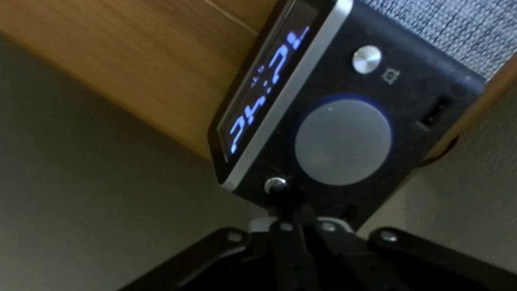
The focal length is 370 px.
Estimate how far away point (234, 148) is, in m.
0.180
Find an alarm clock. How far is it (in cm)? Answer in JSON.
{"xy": [342, 137], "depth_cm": 15.4}
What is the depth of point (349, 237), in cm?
12.2
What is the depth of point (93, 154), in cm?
53.5
